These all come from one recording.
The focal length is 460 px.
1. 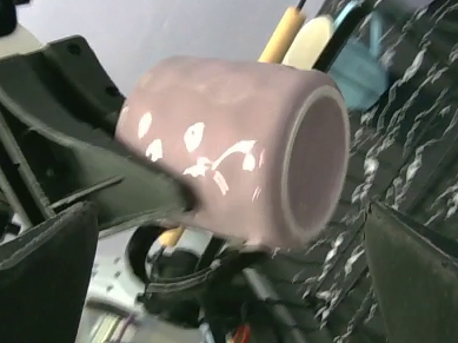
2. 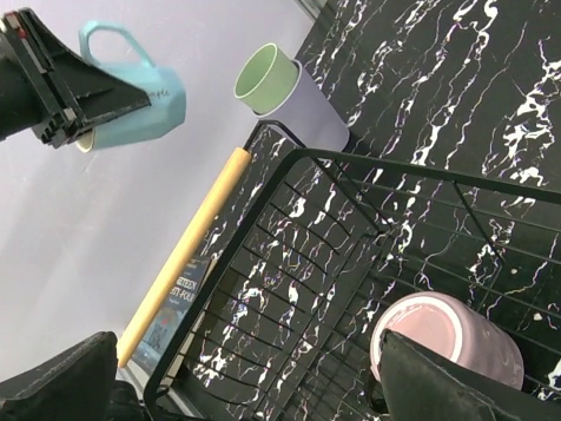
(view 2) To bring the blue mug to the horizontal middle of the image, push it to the right.
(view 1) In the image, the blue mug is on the right.
